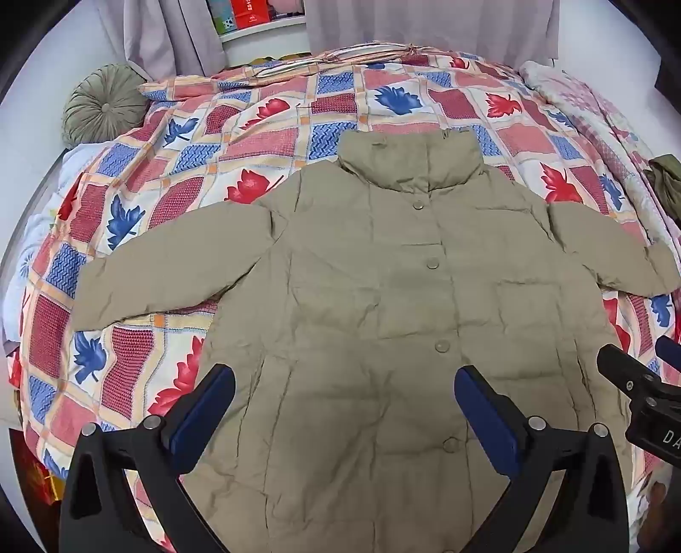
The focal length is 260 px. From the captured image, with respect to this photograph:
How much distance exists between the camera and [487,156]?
0.415 m

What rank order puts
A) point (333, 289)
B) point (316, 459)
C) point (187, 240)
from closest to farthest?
point (316, 459) < point (333, 289) < point (187, 240)

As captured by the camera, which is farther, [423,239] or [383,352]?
[423,239]

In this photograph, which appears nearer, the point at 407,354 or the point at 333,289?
the point at 407,354

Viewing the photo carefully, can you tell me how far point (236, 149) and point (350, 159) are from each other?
0.811 ft

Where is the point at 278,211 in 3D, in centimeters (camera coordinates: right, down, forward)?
(-9.1, -11.4, 35.6)

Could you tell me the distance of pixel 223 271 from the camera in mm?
311

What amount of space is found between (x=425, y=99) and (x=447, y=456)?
69.1 centimetres

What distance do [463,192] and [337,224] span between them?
200 mm

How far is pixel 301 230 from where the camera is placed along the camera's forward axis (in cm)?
33.8

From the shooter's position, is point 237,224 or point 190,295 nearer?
point 190,295

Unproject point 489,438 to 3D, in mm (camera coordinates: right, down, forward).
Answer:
(48, 48, 67)

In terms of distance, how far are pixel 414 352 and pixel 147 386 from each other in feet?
1.149

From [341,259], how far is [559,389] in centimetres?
31.3

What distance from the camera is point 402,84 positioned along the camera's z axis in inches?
18.92

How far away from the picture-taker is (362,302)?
0.960 feet

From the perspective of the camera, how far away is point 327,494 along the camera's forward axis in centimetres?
19.3

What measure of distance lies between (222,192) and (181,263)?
159 millimetres

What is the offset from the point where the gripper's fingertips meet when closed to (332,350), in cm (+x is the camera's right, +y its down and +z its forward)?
(-1.0, 2.7, 14.2)

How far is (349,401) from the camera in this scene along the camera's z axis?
242mm

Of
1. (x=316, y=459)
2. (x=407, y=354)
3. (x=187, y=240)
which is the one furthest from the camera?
(x=187, y=240)

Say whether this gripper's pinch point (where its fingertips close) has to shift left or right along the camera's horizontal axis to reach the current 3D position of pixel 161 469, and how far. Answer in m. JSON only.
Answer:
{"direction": "left", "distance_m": 0.048}

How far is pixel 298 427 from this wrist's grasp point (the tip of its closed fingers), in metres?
0.147

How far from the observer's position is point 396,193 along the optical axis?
14.43 inches

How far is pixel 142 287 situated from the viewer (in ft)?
1.017

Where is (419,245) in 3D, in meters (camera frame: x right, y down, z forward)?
(0.099, -0.059, 0.326)

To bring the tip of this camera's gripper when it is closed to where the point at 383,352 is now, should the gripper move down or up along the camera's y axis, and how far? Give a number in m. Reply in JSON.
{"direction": "down", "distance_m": 0.028}
